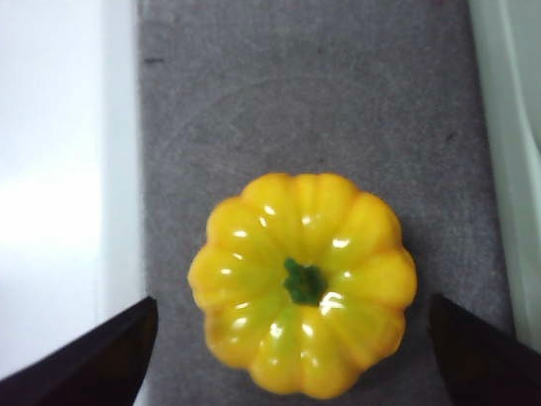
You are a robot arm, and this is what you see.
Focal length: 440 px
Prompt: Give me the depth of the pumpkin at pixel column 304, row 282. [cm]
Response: The depth is 13.1cm.

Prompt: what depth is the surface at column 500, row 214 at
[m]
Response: It's roughly 0.164m from the lens.

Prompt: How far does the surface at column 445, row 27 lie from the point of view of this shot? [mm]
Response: That's 205mm.

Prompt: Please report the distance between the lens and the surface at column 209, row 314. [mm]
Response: 136mm or so.

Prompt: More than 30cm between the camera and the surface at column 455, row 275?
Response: no

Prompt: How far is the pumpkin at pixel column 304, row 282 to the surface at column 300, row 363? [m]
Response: ~0.023m

